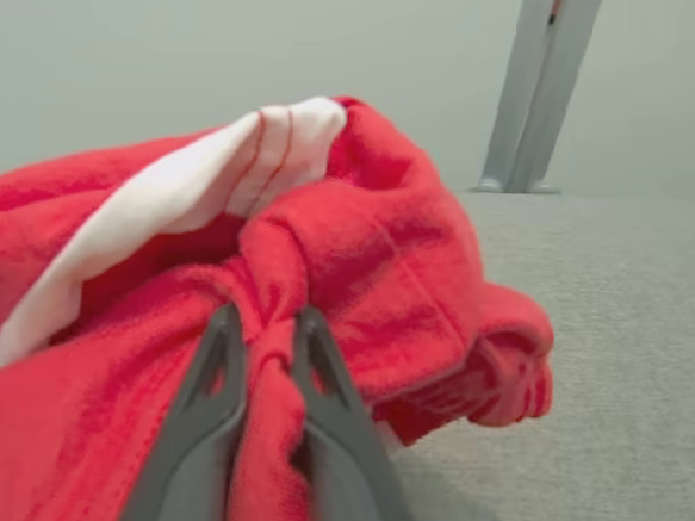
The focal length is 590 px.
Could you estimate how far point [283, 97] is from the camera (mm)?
667 millimetres.

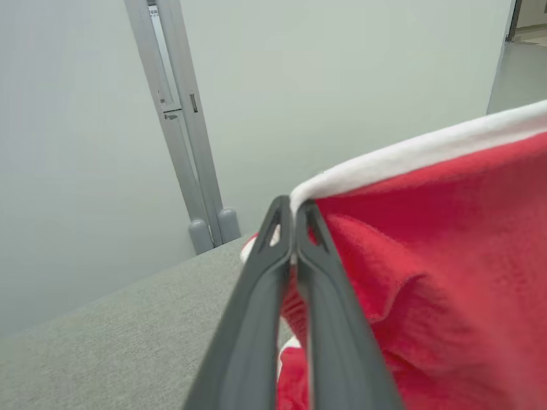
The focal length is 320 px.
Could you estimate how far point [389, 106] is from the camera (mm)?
812 millimetres.

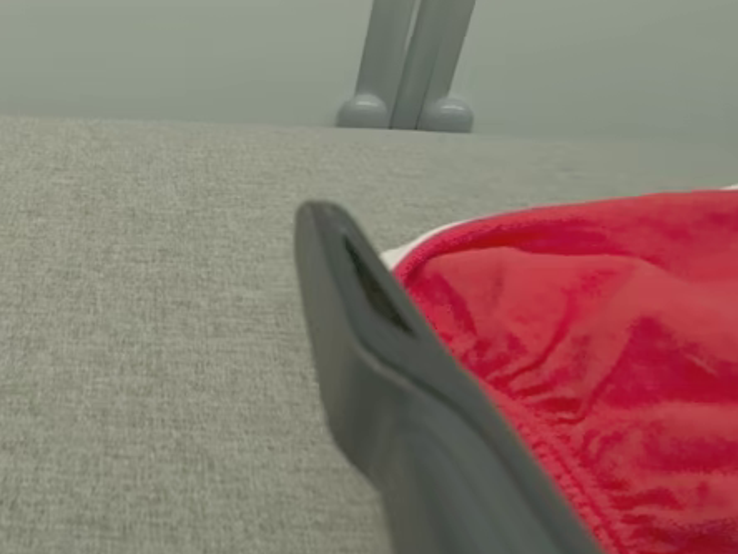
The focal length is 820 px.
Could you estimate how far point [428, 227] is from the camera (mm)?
297 millimetres.

